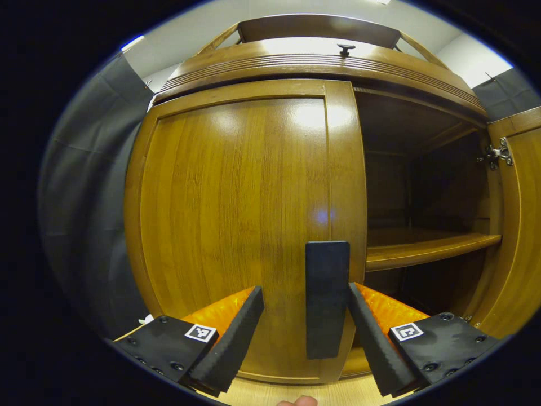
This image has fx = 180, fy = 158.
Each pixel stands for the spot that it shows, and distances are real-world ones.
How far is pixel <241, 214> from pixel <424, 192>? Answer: Best guess: 0.467m.
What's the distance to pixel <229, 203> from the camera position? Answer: Estimated at 0.161m.
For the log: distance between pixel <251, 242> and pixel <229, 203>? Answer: Straight line: 0.044m.
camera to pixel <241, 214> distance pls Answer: 0.159m.
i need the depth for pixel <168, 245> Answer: Maybe 0.170m.
